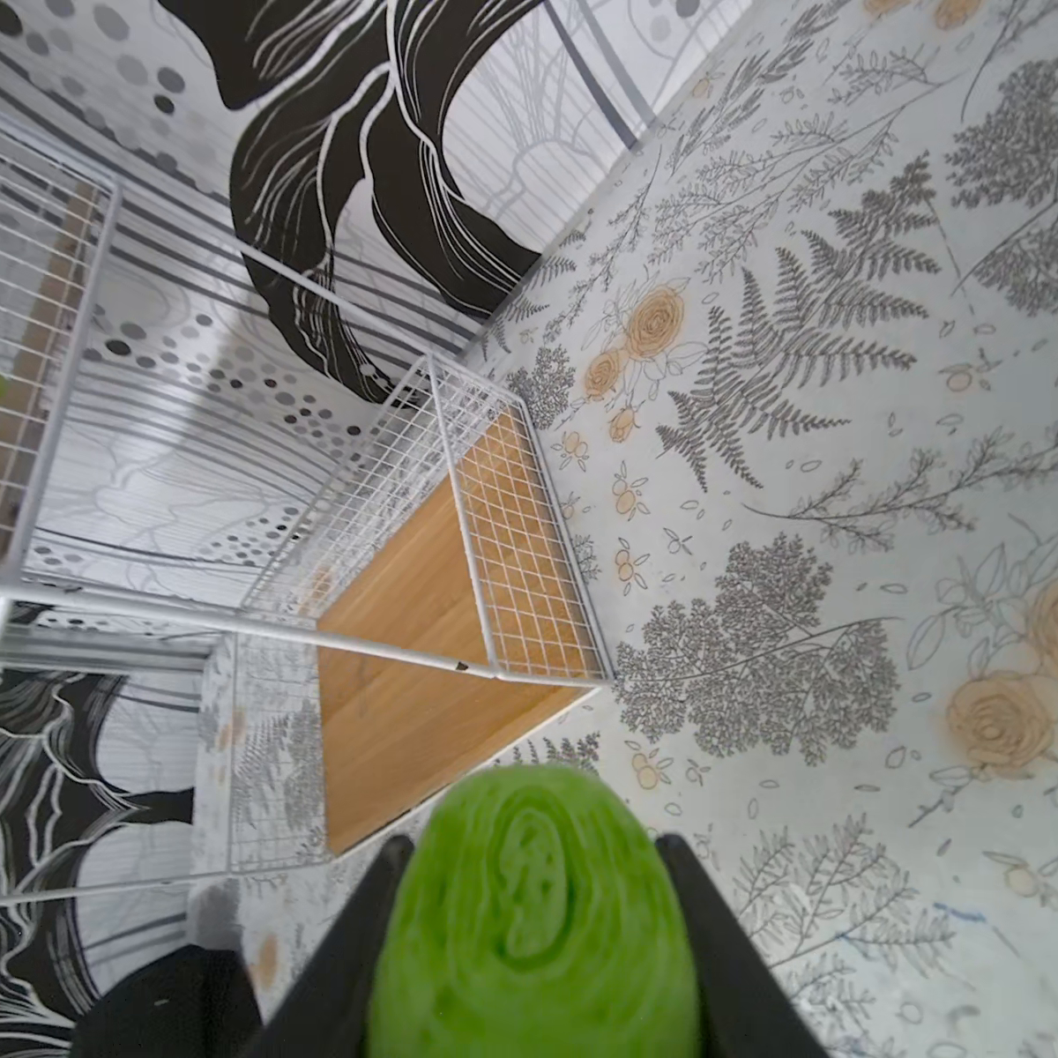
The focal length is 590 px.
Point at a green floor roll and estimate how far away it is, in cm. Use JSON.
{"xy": [533, 957], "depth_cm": 7.3}
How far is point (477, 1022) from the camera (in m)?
0.07
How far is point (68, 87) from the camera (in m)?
0.33
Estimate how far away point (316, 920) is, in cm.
46.5
